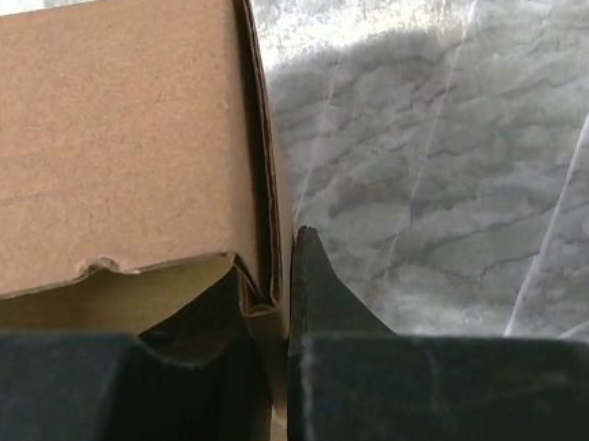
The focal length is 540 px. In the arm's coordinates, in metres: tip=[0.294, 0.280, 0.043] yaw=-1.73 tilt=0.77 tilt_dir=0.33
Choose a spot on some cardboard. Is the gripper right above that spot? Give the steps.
Cardboard: pixel (71, 169)
Going straight down, the gripper lands at: (336, 210)
Error right in the picture ≈ 0.006 m, after correcting for the viewing angle (in raw pixels, the point is left of the landing spot)
Error up in the picture ≈ 0.034 m
Picture right, in the arm's axes = (cos(yaw), sin(yaw)) = (cos(-1.73), sin(-1.73)) = (-0.159, -0.987)
Picture up, in the arm's axes = (-sin(yaw), cos(yaw)) = (0.987, -0.159)
Move = error right × picture right + error up × picture up = 0.006 × (-0.159, -0.987) + 0.034 × (0.987, -0.159) = (0.033, -0.011) m
New position = tip + move = (0.294, 0.280) + (0.033, -0.011) = (0.327, 0.269) m
Distance to move = √(0.033² + (-0.011)²) = 0.035 m
Lined up (within 0.02 m)? 0.035 ≥ 0.02, so no
